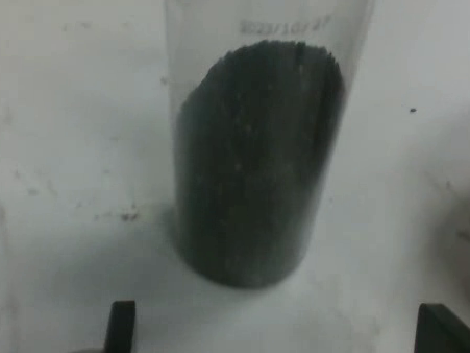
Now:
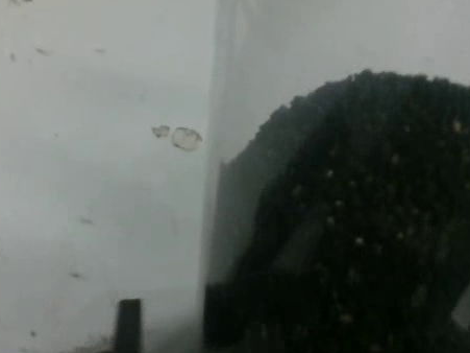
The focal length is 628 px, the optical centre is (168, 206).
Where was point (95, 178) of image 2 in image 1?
[120, 112]
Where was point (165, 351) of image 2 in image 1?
[160, 216]
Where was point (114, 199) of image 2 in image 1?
[132, 126]
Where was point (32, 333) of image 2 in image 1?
[78, 205]
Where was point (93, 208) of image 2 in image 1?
[118, 131]
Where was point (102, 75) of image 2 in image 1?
[127, 42]
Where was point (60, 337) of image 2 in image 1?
[96, 208]
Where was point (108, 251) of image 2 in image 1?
[127, 158]
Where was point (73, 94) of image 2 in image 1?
[106, 55]
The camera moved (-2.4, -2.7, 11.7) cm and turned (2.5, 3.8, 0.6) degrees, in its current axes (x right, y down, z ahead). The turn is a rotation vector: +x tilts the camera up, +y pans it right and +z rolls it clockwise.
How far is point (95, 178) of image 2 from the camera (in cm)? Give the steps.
Same point in image 1: (120, 112)
Lens distortion: small
With the camera's turn undone = (120, 112) rotated by (-2.5, -3.8, -0.6) degrees = (77, 140)
Disparity in y = 140 - 178 = -38 px
Pixels from centre = 140 - 206 = -66 px
Depth = (focal length * move down - pixels from centre * move ahead) / disparity = (628 * (-2.7) - (-66) * 11.7) / (-38) = (-1695.6 - (-772.2)) / (-38) = -923.4 / (-38) = 24.3 cm
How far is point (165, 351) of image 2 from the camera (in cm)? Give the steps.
Same point in image 1: (160, 216)
Lens distortion: small
With the camera's turn undone = (160, 216) rotated by (-2.5, -3.8, -0.6) degrees = (118, 244)
Disparity in y = 244 - 351 = -107 px
Pixels from centre = 244 - 206 = 38 px
Depth = (focal length * move down - pixels from centre * move ahead) / disparity = (628 * (-2.7) - 38 * 11.7) / (-107) = (-1695.6 - 444.6) / (-107) = -2140.2 / (-107) = 20.0 cm
